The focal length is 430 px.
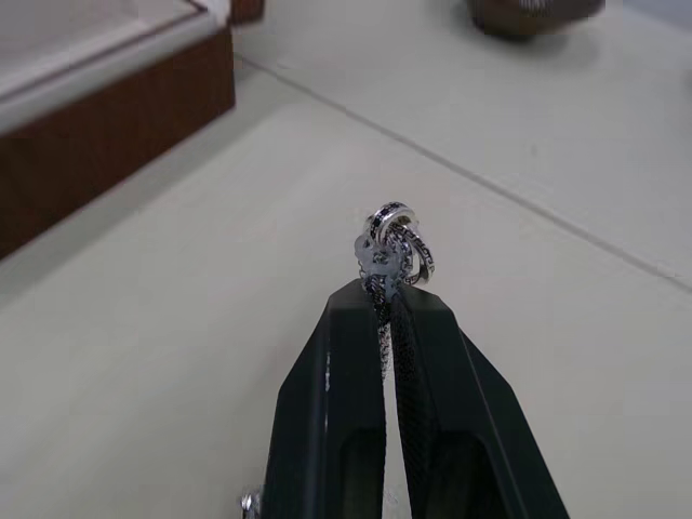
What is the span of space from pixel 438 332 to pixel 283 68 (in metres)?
0.28

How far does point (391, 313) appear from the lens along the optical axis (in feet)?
0.31

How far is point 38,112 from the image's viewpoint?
0.563 feet

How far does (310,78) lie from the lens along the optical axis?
0.990ft

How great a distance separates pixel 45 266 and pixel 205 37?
138 millimetres

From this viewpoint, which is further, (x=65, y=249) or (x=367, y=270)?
(x=65, y=249)

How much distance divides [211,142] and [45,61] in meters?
0.09

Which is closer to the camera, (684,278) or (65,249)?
(65,249)

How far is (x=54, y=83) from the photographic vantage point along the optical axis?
0.571ft

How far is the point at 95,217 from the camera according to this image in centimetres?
20.7

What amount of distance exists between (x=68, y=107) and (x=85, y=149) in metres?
0.02

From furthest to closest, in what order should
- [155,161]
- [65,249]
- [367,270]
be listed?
1. [155,161]
2. [65,249]
3. [367,270]

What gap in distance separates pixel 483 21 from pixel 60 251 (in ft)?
1.26

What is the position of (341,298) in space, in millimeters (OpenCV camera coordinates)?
(-1, 8, 84)

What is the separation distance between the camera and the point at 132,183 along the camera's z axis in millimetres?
224

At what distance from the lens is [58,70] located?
18.1 cm

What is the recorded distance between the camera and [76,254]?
7.64 inches

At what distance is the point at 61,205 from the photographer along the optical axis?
0.653ft

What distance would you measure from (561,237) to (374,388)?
224 mm

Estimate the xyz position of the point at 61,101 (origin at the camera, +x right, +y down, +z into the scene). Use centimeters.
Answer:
(-11.9, -6.7, 17.7)

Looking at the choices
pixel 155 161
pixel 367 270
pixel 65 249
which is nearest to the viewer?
pixel 367 270

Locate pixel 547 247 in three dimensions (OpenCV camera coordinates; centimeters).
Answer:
(11.6, -0.7, 24.1)
